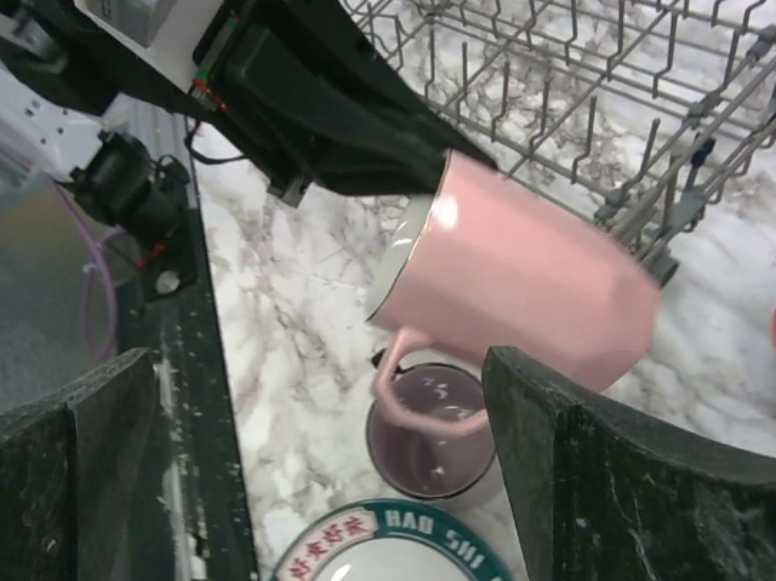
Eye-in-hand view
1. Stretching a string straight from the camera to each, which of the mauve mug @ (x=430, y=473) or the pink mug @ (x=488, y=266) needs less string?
the pink mug
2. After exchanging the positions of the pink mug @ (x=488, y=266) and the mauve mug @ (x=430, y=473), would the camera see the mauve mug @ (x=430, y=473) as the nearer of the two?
yes
